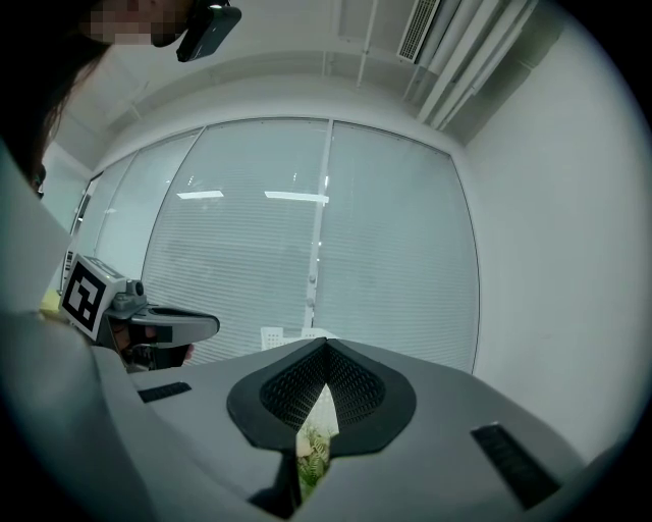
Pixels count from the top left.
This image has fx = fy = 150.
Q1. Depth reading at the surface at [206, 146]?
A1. 79.6 cm

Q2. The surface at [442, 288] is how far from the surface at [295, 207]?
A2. 90.7 cm

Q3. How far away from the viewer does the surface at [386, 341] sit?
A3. 65.8 cm

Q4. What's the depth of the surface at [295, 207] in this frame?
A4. 76.1 cm

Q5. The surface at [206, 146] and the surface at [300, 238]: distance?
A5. 105.8 cm

